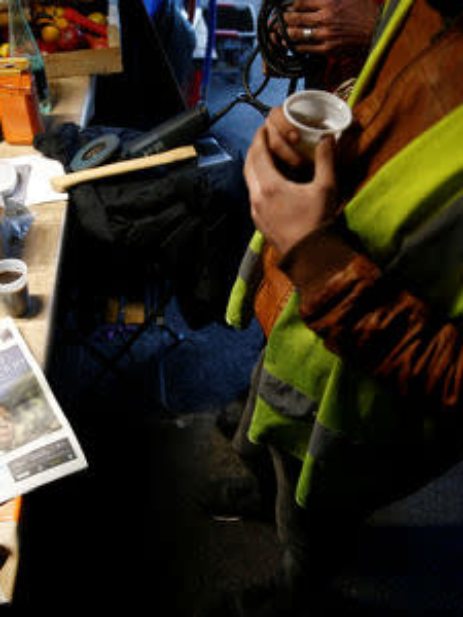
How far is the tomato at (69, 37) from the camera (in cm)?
195.1
